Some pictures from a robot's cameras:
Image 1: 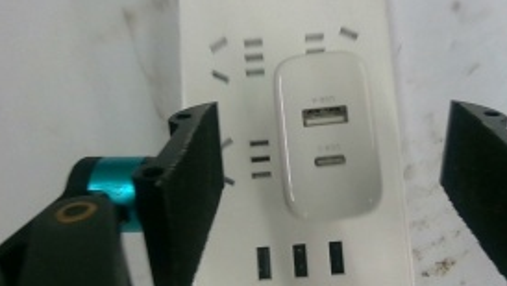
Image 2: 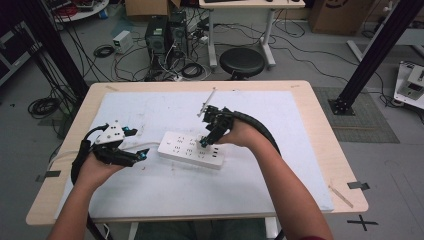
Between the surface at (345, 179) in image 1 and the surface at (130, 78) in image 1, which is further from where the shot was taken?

I think the surface at (130, 78) in image 1.

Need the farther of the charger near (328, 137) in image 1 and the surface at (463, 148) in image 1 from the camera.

My answer is the charger near (328, 137) in image 1.

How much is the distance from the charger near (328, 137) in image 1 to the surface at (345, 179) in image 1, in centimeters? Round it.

Somewhere around 2 cm.

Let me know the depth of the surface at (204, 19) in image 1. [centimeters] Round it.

The surface at (204, 19) in image 1 sits about 17 cm away.

